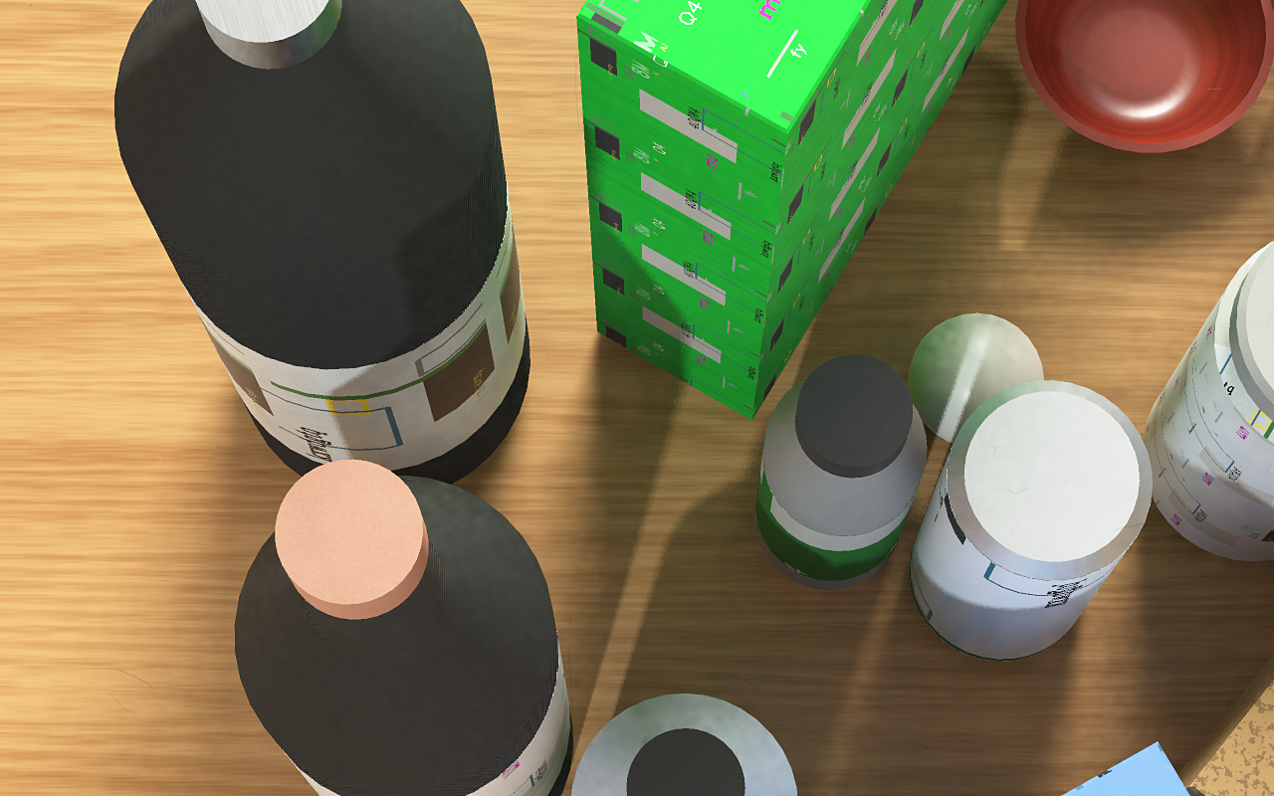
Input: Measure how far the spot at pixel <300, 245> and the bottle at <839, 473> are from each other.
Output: About 17.7 cm apart.
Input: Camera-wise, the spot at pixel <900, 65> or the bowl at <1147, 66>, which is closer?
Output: The spot at pixel <900, 65> is the nearer one.
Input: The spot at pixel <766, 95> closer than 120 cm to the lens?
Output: yes
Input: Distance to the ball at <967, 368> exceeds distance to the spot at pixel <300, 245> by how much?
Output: 20.3 cm more distance.
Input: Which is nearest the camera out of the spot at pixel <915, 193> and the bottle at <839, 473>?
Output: It's the bottle at <839, 473>.
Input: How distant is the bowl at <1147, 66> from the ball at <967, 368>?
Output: Around 12.7 cm.
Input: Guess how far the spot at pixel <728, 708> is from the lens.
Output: That's 84.2 cm.
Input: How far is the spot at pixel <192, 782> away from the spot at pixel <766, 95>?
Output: That's roughly 33.2 cm.
